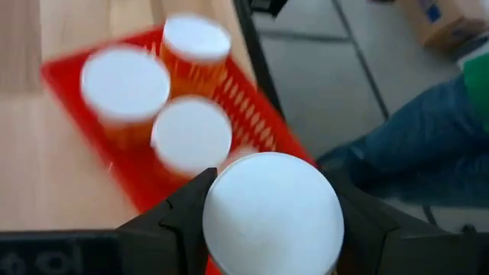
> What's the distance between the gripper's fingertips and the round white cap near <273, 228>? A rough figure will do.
3 centimeters
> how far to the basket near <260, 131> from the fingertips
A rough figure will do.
8 centimeters
